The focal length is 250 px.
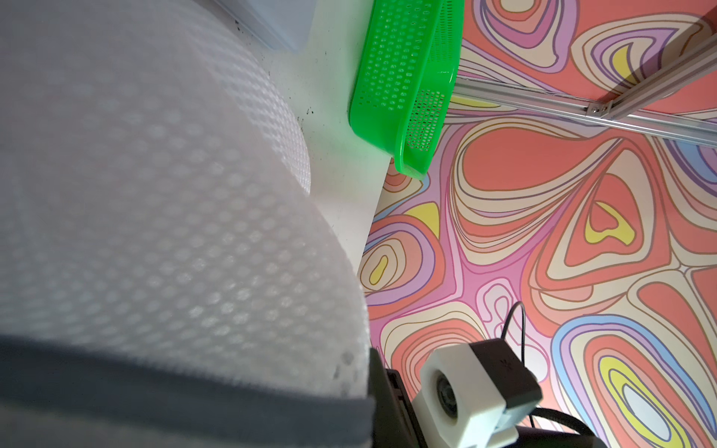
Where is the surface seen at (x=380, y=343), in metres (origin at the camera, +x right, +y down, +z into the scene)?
(0.062, 0.351, 0.762)

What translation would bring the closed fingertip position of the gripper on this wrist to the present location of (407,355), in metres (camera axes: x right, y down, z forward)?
(0.139, 0.321, 0.639)

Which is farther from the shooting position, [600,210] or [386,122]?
[600,210]

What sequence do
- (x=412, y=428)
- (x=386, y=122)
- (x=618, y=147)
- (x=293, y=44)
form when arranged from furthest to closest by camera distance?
(x=618, y=147), (x=386, y=122), (x=293, y=44), (x=412, y=428)

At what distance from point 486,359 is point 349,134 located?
0.334 m

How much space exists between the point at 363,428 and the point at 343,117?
13.80 inches

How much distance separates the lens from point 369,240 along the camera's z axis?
0.767 m

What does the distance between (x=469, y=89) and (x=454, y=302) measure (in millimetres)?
533

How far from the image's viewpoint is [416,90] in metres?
0.291

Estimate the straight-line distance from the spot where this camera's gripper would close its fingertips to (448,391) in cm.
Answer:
8.2

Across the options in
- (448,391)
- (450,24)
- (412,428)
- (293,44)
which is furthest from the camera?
(450,24)

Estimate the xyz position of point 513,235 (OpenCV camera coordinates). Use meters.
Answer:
(0.392, 0.035, 0.640)

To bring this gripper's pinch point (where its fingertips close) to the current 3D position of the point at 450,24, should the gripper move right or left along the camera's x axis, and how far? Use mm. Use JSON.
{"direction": "right", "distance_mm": 158}

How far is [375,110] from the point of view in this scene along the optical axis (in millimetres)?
337

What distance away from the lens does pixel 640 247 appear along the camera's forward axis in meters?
0.560

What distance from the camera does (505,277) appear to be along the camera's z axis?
0.646 meters

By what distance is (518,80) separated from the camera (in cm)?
58.5

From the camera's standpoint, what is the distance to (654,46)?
398 mm

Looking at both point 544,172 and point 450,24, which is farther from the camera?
point 544,172

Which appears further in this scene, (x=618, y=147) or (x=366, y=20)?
(x=618, y=147)

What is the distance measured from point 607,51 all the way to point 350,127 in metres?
0.468

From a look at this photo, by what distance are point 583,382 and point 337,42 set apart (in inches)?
33.29

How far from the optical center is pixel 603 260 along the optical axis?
1.908 ft

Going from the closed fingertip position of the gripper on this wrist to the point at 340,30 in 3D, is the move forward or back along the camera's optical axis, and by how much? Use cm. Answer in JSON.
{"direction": "forward", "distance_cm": 19.4}

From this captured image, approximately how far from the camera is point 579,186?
595 mm

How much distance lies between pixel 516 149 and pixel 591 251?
0.283 m

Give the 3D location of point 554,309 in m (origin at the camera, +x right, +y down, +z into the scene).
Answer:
(0.477, 0.204, 0.613)
